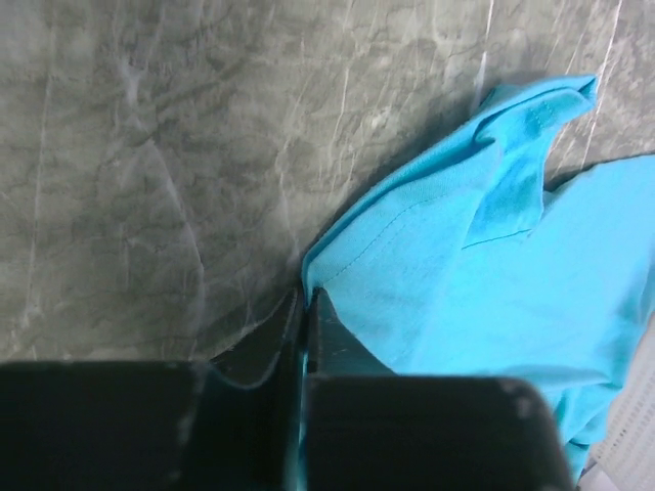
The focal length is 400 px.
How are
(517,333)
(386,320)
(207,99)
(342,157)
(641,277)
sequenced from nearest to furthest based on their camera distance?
1. (207,99)
2. (342,157)
3. (386,320)
4. (517,333)
5. (641,277)

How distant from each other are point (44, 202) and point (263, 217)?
0.060m

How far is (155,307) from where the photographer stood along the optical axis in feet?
0.406

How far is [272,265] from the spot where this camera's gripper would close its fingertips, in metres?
0.019

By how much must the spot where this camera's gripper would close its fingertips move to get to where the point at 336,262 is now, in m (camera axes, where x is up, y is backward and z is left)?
(0.012, -0.001, -0.010)

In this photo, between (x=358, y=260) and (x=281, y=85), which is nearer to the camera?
(x=281, y=85)

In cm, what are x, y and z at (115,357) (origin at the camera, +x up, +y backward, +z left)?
(-3.4, -12.3, 6.5)

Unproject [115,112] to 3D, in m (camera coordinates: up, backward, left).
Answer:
(0.033, -0.097, 0.051)

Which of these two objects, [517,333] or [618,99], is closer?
[618,99]

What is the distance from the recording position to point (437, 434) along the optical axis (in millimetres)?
30

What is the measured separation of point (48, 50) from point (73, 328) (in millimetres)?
72

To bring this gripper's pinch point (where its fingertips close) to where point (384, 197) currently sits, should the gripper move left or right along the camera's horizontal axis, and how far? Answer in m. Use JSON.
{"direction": "right", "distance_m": 0.027}

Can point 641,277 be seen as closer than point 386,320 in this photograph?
No

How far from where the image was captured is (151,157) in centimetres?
10.6

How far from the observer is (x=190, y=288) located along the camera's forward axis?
128 mm

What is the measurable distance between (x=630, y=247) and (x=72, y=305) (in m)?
0.401

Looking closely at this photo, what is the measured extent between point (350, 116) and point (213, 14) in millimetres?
52

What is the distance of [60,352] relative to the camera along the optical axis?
0.113m

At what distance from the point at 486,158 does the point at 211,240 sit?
0.108m

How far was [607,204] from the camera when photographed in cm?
27.6

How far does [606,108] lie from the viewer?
0.227 metres

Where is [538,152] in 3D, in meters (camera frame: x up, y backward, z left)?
(0.042, -0.174, -0.093)

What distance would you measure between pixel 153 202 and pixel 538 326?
287 millimetres

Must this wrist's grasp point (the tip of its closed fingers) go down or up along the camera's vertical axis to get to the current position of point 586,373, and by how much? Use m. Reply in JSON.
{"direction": "down", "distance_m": 0.109}

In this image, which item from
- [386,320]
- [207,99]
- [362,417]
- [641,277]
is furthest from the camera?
[641,277]

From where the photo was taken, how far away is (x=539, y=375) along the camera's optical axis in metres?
0.333

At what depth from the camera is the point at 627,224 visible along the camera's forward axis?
1.028 ft
